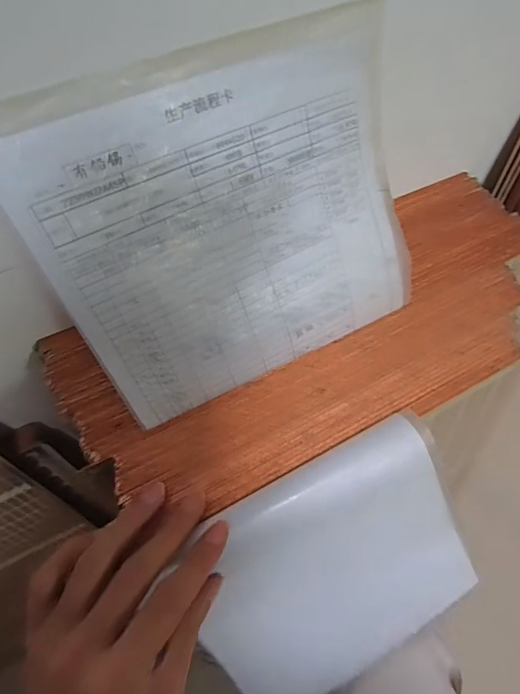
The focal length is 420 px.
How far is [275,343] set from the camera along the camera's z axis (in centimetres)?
29.0

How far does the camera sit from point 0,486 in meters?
0.404

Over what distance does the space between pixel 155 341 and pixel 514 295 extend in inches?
11.17

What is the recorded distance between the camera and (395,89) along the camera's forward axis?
58.6 cm

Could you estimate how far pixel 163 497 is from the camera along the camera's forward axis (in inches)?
10.50

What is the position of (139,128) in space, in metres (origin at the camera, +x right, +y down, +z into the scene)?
(-0.059, -0.107, 0.197)

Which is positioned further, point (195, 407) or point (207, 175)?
point (195, 407)

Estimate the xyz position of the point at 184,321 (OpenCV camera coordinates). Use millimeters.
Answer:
(-46, -16, 255)

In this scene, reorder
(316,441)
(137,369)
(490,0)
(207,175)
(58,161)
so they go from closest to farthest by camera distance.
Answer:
(58,161) → (207,175) → (137,369) → (316,441) → (490,0)

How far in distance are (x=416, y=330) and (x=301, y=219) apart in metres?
0.132

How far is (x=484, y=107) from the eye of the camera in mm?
584

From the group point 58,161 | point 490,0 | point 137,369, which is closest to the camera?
point 58,161

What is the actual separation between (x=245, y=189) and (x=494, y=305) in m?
0.224

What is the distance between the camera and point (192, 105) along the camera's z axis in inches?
7.95

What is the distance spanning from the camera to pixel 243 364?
289mm

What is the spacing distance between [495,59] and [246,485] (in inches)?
26.36

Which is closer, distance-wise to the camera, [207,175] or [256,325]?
[207,175]

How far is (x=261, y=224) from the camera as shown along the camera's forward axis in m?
0.250

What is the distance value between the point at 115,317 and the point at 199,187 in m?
0.086

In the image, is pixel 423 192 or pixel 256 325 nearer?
pixel 256 325

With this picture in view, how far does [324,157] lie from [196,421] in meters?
0.191

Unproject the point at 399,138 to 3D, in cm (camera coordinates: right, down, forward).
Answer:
(22.4, -33.5, 63.2)

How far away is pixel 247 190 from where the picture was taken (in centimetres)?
23.8
